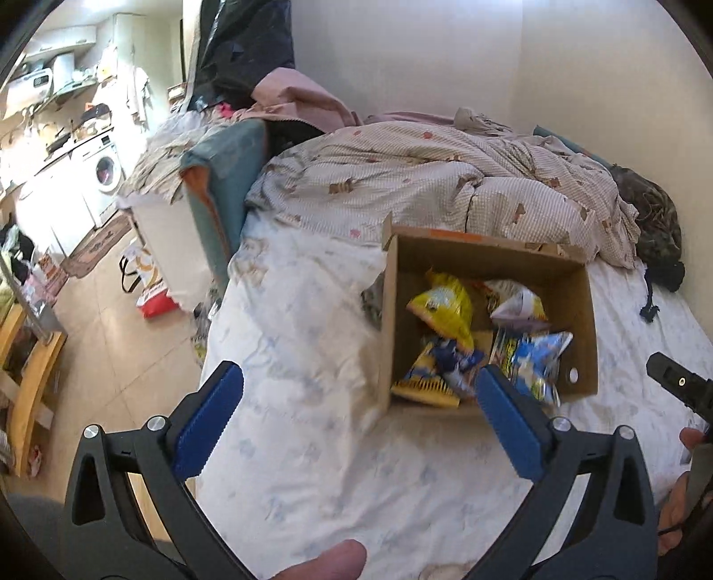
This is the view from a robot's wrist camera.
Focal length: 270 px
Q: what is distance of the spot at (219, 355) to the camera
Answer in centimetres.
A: 35.9
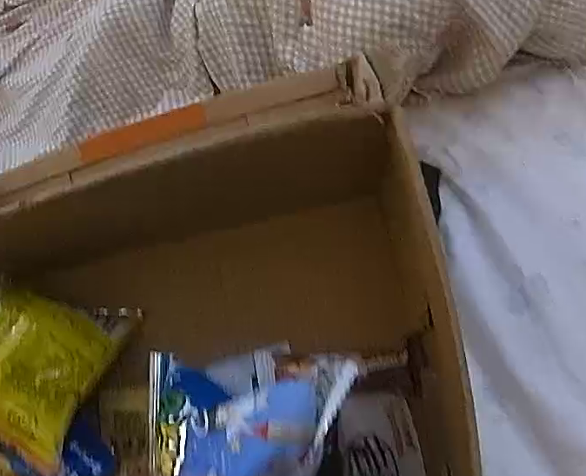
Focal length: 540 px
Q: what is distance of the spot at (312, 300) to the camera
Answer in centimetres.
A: 28.6
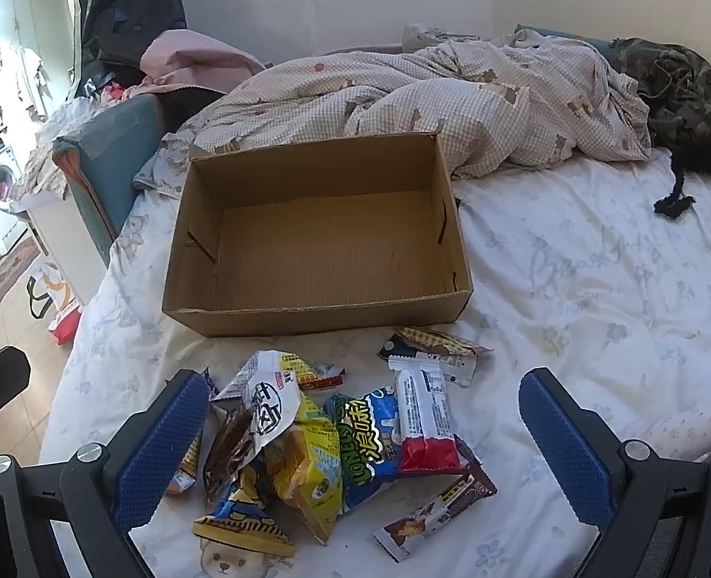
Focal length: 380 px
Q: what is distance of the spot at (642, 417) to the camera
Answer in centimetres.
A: 23.9
